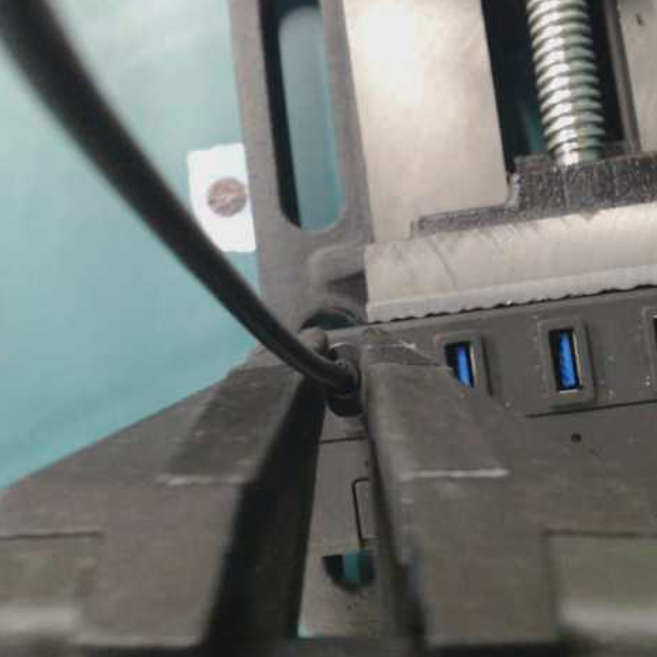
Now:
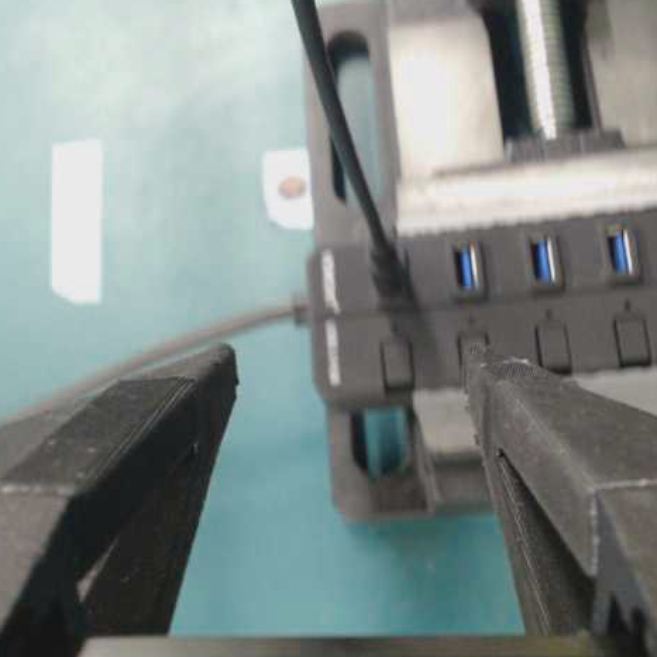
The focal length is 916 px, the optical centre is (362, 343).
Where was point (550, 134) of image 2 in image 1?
[571, 155]
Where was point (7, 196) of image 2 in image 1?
out of view
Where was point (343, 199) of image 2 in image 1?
[293, 219]
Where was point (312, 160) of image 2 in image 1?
[250, 164]
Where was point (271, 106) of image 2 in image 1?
[192, 82]
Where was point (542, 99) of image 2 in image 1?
[558, 102]
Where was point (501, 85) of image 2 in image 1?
[496, 52]
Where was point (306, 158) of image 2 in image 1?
[243, 160]
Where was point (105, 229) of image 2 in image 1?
out of view
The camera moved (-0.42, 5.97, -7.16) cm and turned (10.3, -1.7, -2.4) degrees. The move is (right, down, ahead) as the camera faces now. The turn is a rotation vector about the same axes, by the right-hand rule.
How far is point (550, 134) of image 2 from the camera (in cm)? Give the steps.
Same point in image 1: (571, 155)
Lens distortion: small
Corrected for the turn = (571, 155) rotated by (-10.3, 1.7, 2.4) degrees = (600, 331)
Parallax in y = 331 - 134 = 197 px
Pixels from centre = 331 - 343 = -12 px
Depth = (focal length × move down - pixels from centre × move ahead) / parallax = (916 × 5.97 - (-12) × (-7.16)) / 197 = (5468.52 - 85.92) / 197 = 5382.6 / 197 = 27.3 cm
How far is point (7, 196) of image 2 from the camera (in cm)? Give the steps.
Same point in image 1: out of view, so can't triangulate
Depth by eye ≈ 33.8 cm
